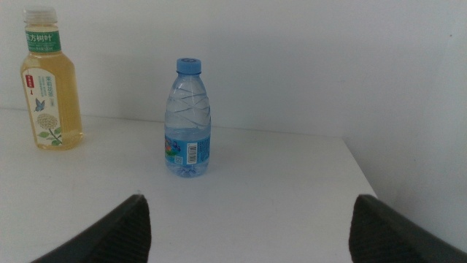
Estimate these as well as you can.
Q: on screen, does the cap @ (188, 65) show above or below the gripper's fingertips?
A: Above
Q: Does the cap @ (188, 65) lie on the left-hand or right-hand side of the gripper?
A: Left
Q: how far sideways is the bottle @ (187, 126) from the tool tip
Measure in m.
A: Left: 0.071 m
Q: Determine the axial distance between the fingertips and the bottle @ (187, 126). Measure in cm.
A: 32.1 cm
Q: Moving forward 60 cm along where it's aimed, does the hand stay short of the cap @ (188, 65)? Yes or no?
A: No
